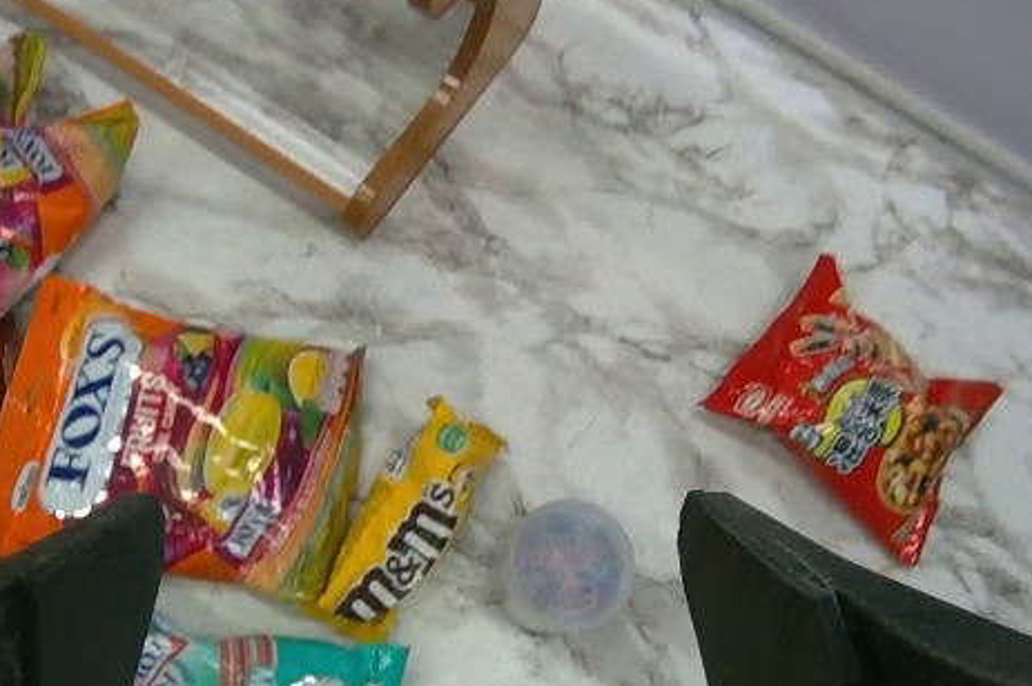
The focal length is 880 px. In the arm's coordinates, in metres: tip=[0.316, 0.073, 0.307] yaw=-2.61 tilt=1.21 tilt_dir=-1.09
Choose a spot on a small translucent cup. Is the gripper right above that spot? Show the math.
Small translucent cup: at (569, 562)
Going straight down, the gripper lands at: (356, 628)
Error right in the image ≈ 0.095 m
Error up in the image ≈ 0.028 m
Image right, in the arm's axes = (cos(yaw), sin(yaw)) = (cos(-2.61), sin(-2.61)) = (-0.862, -0.507)
Image up, in the arm's axes = (-sin(yaw), cos(yaw)) = (0.507, -0.862)
Move = error right × image right + error up × image up = 0.095 × (-0.862, -0.507) + 0.028 × (0.507, -0.862) = (-0.068, -0.072) m
Goal = tip + move = (0.316, 0.073) + (-0.068, -0.072) = (0.248, 0.001) m
Length of the move = √((-0.068)² + (-0.072)²) = 0.099 m
Lined up (within 0.02 m)? 0.099 ≥ 0.02, so no
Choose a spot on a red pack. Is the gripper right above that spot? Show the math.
Red pack: at (850, 395)
Going straight down, the gripper lands at: (356, 628)
Error right in the image ≈ 0.249 m
Error up in the image ≈ 0.115 m
Image right, in the arm's axes = (cos(yaw), sin(yaw)) = (cos(-2.61), sin(-2.61)) = (-0.862, -0.507)
Image up, in the arm's axes = (-sin(yaw), cos(yaw)) = (0.507, -0.862)
Move = error right × image right + error up × image up = 0.249 × (-0.862, -0.507) + 0.115 × (0.507, -0.862) = (-0.156, -0.225) m
Goal = tip + move = (0.316, 0.073) + (-0.156, -0.225) = (0.160, -0.152) m
Length of the move = √((-0.156)² + (-0.225)²) = 0.274 m
Lined up (within 0.02 m)? 0.274 ≥ 0.02, so no
